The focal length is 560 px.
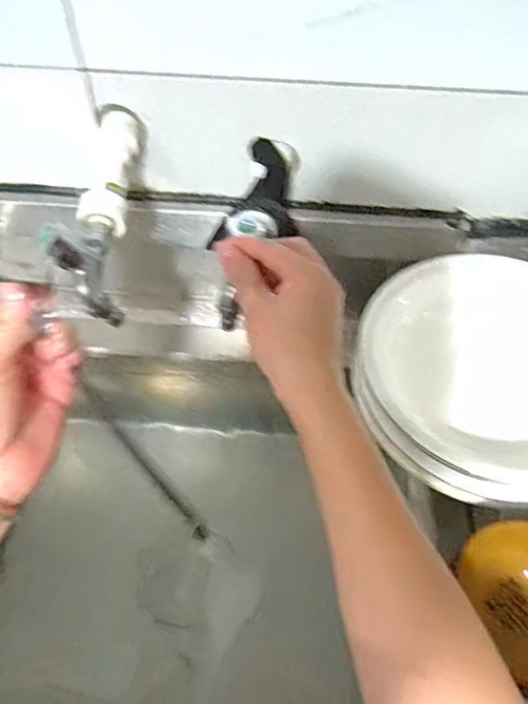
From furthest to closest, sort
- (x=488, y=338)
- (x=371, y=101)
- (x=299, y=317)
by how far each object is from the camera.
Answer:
(x=371, y=101), (x=488, y=338), (x=299, y=317)

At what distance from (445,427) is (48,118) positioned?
0.93m

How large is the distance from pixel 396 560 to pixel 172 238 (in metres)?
0.45

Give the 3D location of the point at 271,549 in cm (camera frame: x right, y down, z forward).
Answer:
(0.8, 23.1, 65.6)

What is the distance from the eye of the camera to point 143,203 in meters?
0.64

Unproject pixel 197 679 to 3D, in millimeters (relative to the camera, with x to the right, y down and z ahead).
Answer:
(-72, 357, 611)

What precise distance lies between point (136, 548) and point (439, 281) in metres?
0.46

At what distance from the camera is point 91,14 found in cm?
51.0

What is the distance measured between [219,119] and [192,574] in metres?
0.59

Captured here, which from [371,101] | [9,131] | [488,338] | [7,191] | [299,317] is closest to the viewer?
[299,317]

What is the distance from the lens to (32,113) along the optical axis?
1.06 m

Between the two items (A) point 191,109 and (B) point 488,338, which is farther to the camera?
(A) point 191,109

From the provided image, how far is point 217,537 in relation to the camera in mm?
666

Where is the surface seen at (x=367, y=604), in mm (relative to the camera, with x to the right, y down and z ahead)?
(58, 141, 314)

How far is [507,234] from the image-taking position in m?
0.64

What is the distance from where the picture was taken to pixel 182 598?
2.123 feet

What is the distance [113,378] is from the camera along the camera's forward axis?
68.8 cm

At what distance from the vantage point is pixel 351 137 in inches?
30.96

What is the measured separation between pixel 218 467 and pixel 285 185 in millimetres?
341

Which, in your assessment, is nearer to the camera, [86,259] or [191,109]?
[86,259]

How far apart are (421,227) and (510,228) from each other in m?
0.11

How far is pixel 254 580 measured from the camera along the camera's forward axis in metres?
0.65
